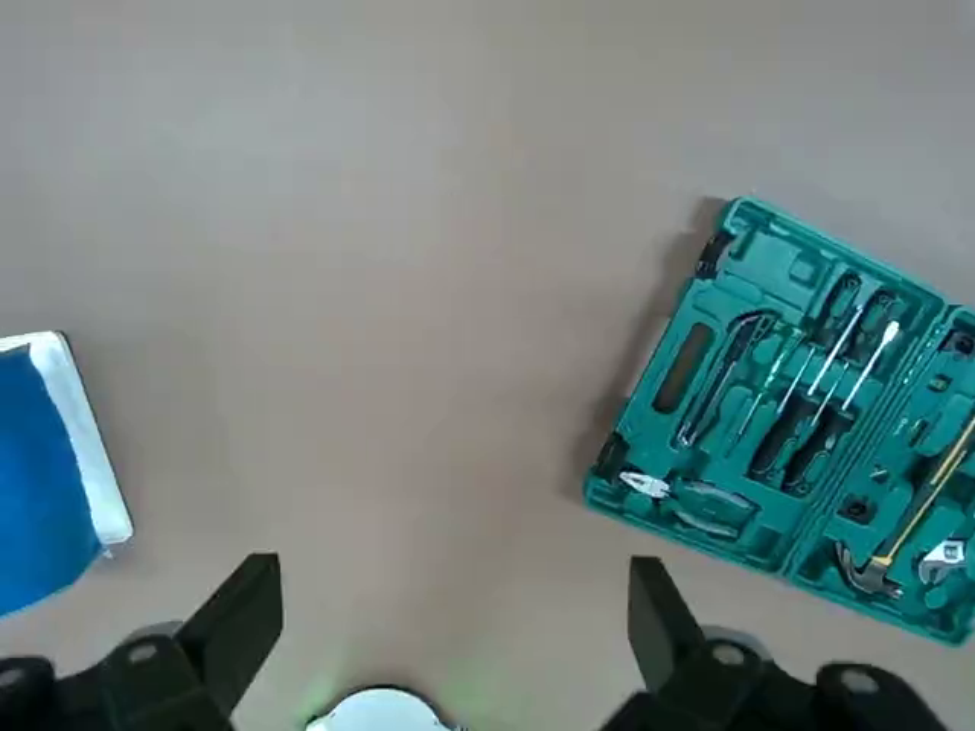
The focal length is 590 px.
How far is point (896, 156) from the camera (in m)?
0.592
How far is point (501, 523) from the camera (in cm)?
67.9
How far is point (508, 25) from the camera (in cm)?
54.6
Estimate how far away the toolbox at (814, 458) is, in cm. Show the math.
Actual size ≈ 35.9 cm
Edges: (770, 574), (889, 267)
Size in pixels = √((889 - 770)² + (574 - 267)²) = 329 px
Depth = focal length · actual size / size in pixels = 590 · 35.9 / 329 = 64.4 cm
